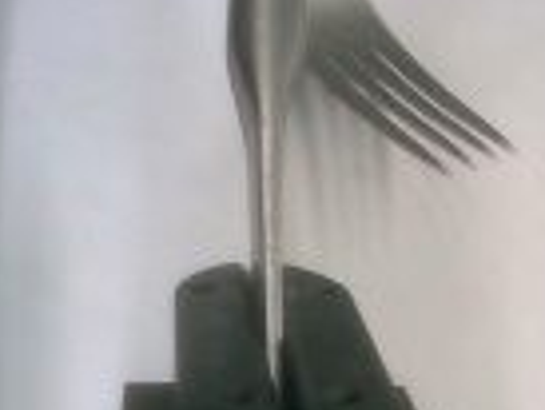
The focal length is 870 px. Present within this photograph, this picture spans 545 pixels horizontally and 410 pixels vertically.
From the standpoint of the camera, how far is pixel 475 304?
0.615 ft

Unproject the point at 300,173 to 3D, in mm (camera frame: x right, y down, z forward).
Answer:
(5, -6, 175)

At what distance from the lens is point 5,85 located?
0.496 ft

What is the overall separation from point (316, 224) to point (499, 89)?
0.06 metres

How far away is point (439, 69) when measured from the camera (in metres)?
0.20

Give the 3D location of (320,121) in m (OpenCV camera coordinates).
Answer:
(0.009, -0.017, 0.180)

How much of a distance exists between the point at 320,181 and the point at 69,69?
0.177 feet

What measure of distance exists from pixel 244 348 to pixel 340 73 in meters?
0.11

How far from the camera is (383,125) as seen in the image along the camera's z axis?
0.616 feet

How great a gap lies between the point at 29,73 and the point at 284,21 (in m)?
0.07

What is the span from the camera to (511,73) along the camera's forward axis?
0.683 feet

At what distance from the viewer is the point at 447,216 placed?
0.622ft

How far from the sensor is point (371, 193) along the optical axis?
18.2 cm

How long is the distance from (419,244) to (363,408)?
0.361 feet

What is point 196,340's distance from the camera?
8.8 centimetres

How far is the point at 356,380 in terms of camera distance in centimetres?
8.1

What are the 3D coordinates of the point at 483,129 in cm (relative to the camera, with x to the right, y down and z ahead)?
(4.6, -1.6, 20.0)
